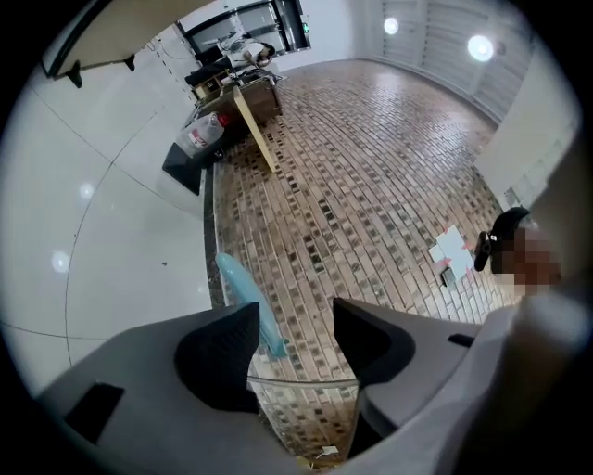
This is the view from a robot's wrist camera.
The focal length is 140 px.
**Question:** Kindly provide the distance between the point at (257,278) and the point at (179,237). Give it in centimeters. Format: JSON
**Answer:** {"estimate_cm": 57.3}

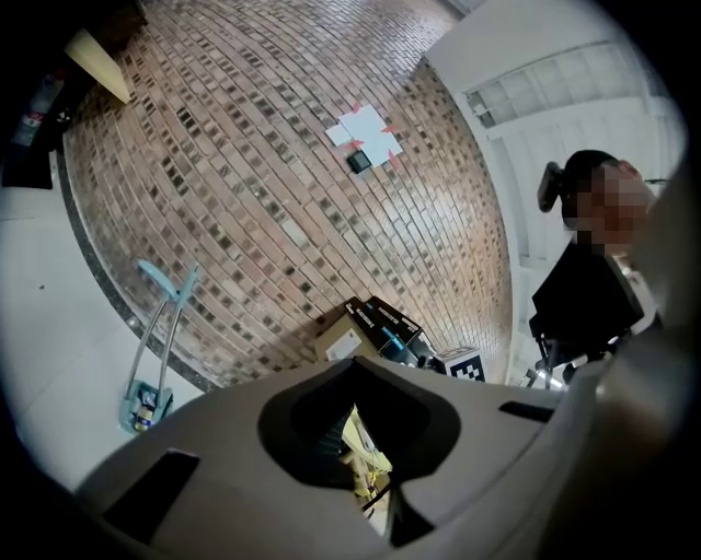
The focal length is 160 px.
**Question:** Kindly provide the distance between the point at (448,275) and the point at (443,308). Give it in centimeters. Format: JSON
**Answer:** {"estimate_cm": 24.8}

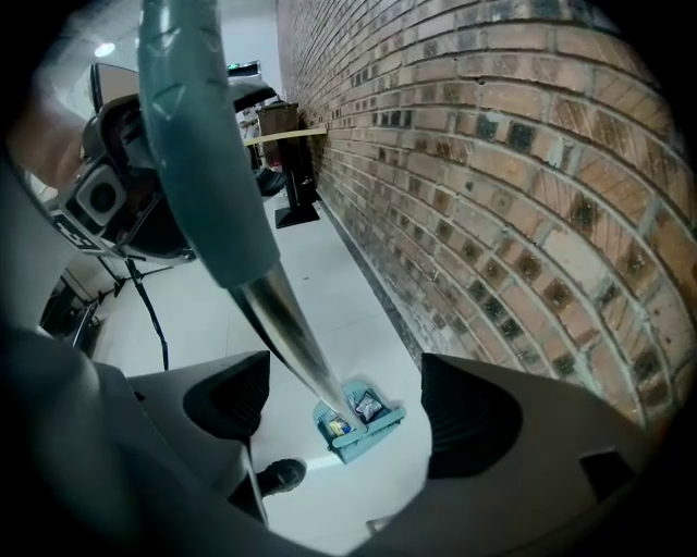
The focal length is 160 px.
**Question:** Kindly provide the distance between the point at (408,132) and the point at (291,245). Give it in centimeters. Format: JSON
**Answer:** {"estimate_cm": 102.2}

